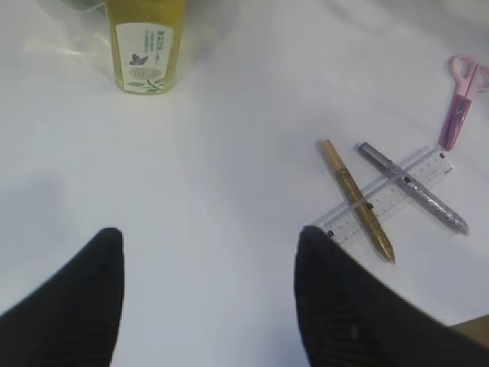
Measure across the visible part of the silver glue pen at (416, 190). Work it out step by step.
Real size ~ 13.2 cm
Edges: (361, 144), (468, 234)
Apparent size = sqrt((468 - 361)**2 + (234 - 144)**2) = 140 px
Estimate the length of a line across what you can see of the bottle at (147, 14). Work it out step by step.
Real size ~ 5.7 cm
Edges: (107, 14), (183, 14)
Apparent size = 183 - 107 = 76 px
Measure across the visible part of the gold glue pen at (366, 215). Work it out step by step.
Real size ~ 13.0 cm
Edges: (323, 141), (393, 263)
Apparent size = sqrt((393 - 323)**2 + (263 - 141)**2) = 141 px
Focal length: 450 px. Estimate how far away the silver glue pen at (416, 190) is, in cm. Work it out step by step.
Depth = focal length * real size / apparent size = 450 * 13.2 / 140 = 42.4 cm
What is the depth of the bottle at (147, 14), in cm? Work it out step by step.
Depth = focal length * real size / apparent size = 450 * 5.7 / 76 = 33.8 cm
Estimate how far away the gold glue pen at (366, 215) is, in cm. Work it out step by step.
Depth = focal length * real size / apparent size = 450 * 13.0 / 141 = 41.5 cm
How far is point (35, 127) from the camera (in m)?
0.427
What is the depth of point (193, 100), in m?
0.459
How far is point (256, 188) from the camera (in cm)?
43.6
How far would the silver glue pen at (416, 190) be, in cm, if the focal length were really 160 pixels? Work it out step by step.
Depth = focal length * real size / apparent size = 160 * 13.2 / 140 = 15.1 cm
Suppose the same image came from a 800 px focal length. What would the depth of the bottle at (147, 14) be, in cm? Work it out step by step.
Depth = focal length * real size / apparent size = 800 * 5.7 / 76 = 60.0 cm
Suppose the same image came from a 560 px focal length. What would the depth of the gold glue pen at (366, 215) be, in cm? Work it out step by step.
Depth = focal length * real size / apparent size = 560 * 13.0 / 141 = 51.6 cm
